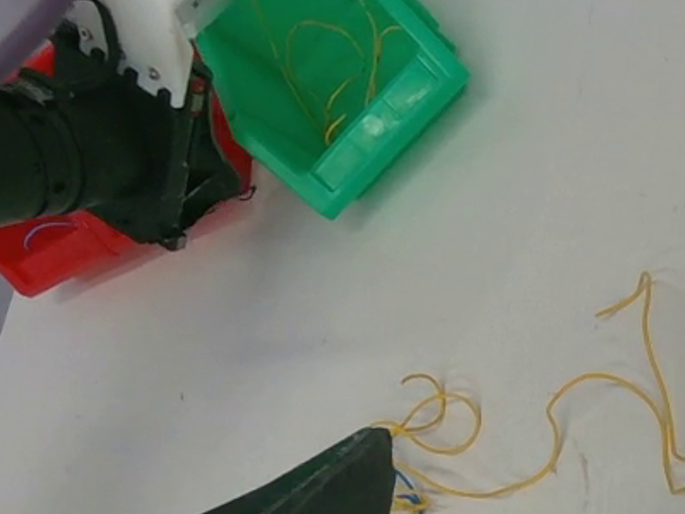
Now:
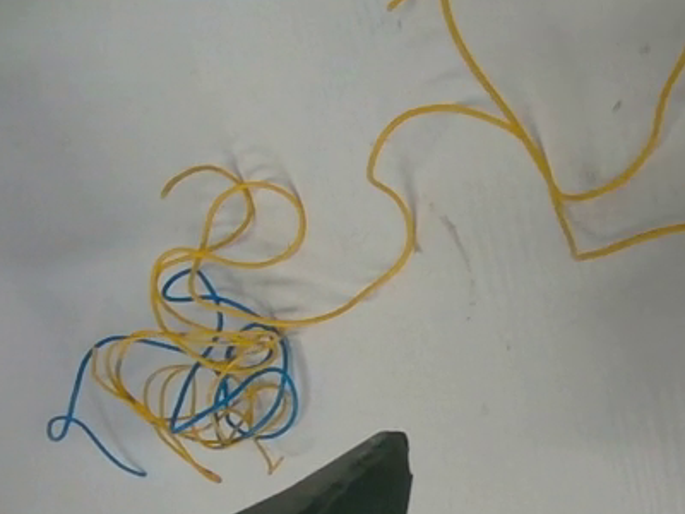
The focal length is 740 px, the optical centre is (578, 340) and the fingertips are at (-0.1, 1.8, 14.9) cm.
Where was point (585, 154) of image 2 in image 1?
out of view
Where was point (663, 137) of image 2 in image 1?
out of view
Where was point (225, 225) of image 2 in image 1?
[419, 420]
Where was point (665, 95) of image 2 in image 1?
out of view
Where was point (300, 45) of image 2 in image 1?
[526, 322]
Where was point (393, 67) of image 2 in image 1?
[582, 351]
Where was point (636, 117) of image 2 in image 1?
out of view
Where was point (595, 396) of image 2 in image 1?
out of view
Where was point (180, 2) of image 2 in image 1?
[458, 279]
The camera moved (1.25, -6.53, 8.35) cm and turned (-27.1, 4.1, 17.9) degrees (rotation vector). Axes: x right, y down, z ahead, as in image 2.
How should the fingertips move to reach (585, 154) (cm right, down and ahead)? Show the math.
Same point in image 1: out of view, so can't triangulate
Estimated depth: about 21.8 cm
Right of the camera = (x - centre x) * depth / focal length = (585 - 578) * 21.8 / 740 = 0.2 cm
Down from the camera = (y - centre y) * depth / focal length = (154 - 340) * 21.8 / 740 = -5.5 cm
Offset = (right, down, depth) - fingertips = (0.2, -5.5, 21.8) - (-0.1, 1.8, 14.9) = (0.3, -7.3, 6.9) cm
Between the fingers? no
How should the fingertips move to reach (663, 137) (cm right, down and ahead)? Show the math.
Same point in image 1: out of view, so can't triangulate
Estimated depth: about 20.7 cm
Right of the camera = (x - centre x) * depth / focal length = (663 - 578) * 20.7 / 740 = 2.4 cm
Down from the camera = (y - centre y) * depth / focal length = (137 - 340) * 20.7 / 740 = -5.7 cm
Offset = (right, down, depth) - fingertips = (2.4, -5.7, 20.7) - (-0.1, 1.8, 14.9) = (2.5, -7.5, 5.8) cm
Between the fingers? no
